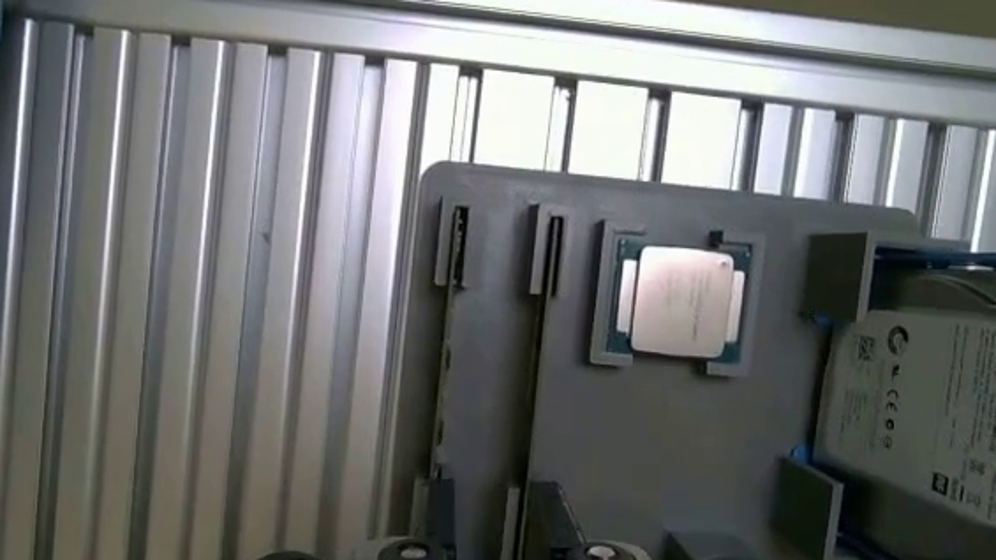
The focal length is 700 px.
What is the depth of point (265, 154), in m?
0.29
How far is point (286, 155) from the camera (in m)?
0.29
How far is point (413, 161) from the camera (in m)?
0.29
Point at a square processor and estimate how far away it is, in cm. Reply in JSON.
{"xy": [684, 284], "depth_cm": 27.1}
